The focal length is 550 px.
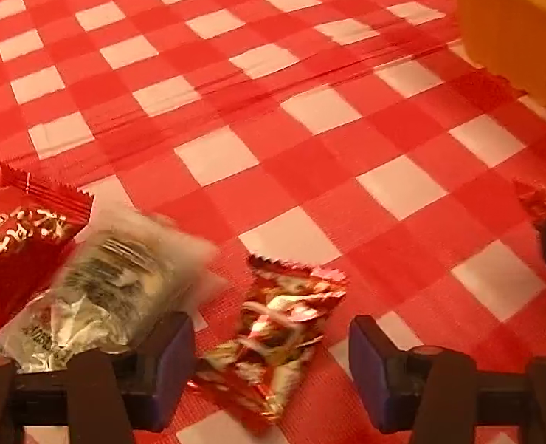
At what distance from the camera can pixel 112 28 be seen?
0.306m

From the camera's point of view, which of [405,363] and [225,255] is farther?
[225,255]

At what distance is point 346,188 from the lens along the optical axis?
0.217 meters

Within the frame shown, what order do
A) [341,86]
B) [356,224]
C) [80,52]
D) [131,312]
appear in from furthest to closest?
[80,52] → [341,86] → [356,224] → [131,312]

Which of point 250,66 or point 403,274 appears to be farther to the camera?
point 250,66

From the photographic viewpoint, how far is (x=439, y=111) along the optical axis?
0.249 metres

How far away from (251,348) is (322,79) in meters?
0.155

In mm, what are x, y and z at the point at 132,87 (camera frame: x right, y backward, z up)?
(-70, -263, 67)

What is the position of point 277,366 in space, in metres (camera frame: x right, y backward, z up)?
(0.001, -0.155, -0.042)

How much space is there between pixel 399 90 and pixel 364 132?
3.9 cm

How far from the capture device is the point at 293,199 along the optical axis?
0.213 metres

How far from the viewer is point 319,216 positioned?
20.8cm

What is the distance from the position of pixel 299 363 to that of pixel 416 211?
83 mm

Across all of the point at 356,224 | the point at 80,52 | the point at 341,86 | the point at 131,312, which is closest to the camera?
the point at 131,312

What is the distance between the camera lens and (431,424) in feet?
0.248

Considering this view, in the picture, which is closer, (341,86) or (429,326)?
(429,326)

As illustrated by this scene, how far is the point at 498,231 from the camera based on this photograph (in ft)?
0.660

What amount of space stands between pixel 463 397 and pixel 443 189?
0.144m

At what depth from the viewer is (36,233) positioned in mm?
172

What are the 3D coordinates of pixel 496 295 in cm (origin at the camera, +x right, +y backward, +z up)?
(7.9, -18.3, -2.6)

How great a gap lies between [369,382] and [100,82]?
215 millimetres

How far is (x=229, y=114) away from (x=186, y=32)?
0.274 ft

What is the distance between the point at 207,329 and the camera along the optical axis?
176 mm
